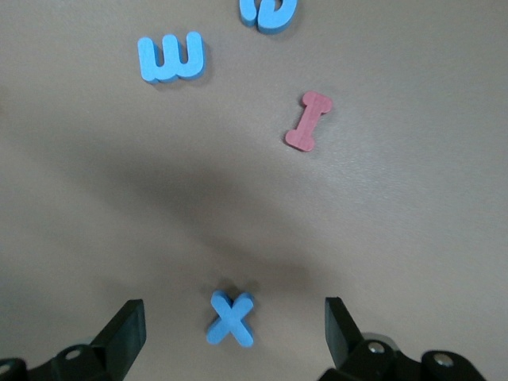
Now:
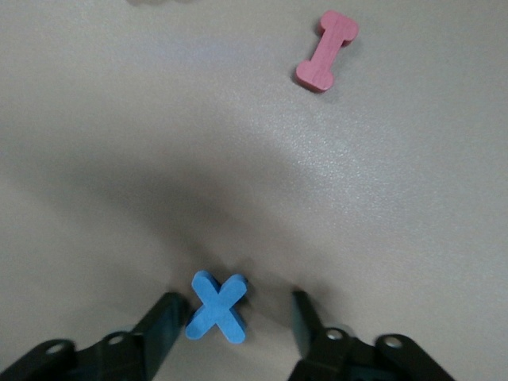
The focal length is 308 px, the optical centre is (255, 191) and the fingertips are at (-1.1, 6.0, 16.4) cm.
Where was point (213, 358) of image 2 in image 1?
[229, 359]
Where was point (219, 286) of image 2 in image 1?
[232, 303]
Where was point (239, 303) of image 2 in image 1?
[248, 315]
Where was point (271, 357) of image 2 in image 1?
[274, 357]
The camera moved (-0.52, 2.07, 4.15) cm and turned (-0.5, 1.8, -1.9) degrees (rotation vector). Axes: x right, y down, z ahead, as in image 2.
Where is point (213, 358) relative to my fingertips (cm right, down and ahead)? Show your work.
In image 1: (229, 359)
Lens distortion: small
Without the rotation = (229, 359) rotated by (0.5, -1.8, 1.9) degrees = (214, 355)
Disparity in y = 355 - 358 = -3 px, too small to triangulate
Depth ≈ 15.1 cm
Right of the camera = (x - centre x) × depth / focal length = (213 - 255) × 15.1 / 308 = -2.1 cm
Down from the camera = (y - centre y) × depth / focal length = (358 - 191) × 15.1 / 308 = 8.2 cm
From the fingertips = (right, down, depth) - fingertips = (-2.1, 8.2, 15.1) - (-1.1, 6.0, 16.4) = (-1.0, 2.2, -1.3) cm
Is that point where the fingertips would close? no
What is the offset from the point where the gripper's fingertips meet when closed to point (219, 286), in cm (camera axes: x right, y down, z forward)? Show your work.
In image 1: (232, 303)
Lens distortion: small
Without the rotation = (232, 303) rotated by (0.5, -1.8, 1.9) degrees = (219, 299)
Disparity in y = 299 - 286 = 13 px
Pixels from centre = 299 - 191 = 108 px
Depth = (focal length × move down - pixels from centre × move ahead) / disparity = (308 × 2.07 - 108 × 4.15) / 13 = (637.56 - 448.2) / 13 = 189.36 / 13 = 14.6 cm
Right of the camera = (x - centre x) × depth / focal length = (219 - 255) × 14.6 / 308 = -1.7 cm
Down from the camera = (y - centre y) × depth / focal length = (286 - 191) × 14.6 / 308 = 4.5 cm
From the fingertips = (right, down, depth) - fingertips = (-1.7, 4.5, 14.6) - (-1.1, 6.0, 16.4) = (-0.6, -1.5, -1.8) cm
Is that point where the fingertips would close? maybe
